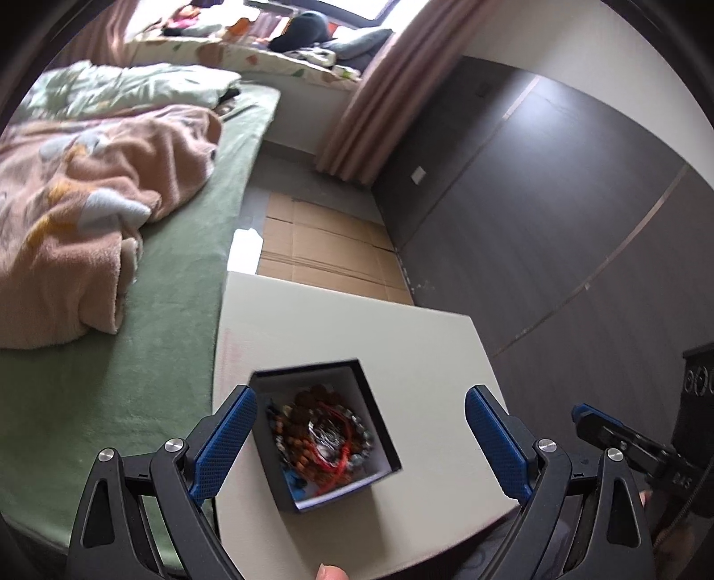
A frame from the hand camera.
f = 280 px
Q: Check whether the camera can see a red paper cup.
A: nope
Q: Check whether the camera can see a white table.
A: yep
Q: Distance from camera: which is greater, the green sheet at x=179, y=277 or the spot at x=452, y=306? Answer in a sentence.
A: The spot at x=452, y=306 is the farther one.
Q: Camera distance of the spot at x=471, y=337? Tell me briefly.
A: About 0.478 metres.
